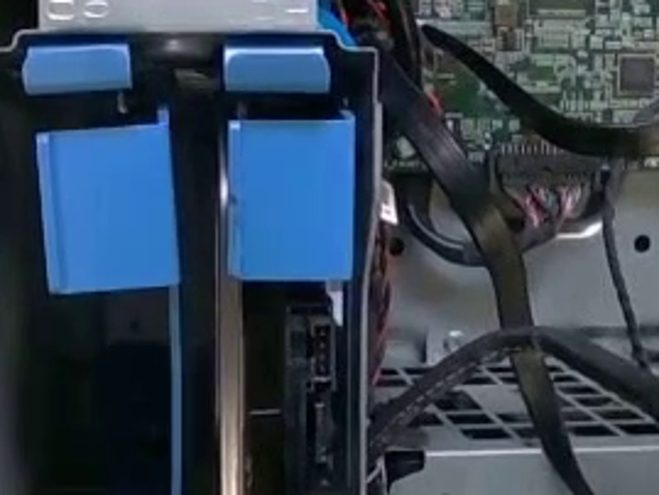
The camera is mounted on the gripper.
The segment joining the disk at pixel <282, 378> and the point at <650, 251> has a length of 0.196 m.
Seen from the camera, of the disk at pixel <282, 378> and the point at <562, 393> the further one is the point at <562, 393>.
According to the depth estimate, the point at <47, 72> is 0.145 m from the camera.
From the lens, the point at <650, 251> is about 0.324 m away.
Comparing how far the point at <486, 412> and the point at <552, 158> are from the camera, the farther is the point at <552, 158>.
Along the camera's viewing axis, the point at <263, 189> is 0.155 m out.
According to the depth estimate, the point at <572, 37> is 0.299 m from the camera.
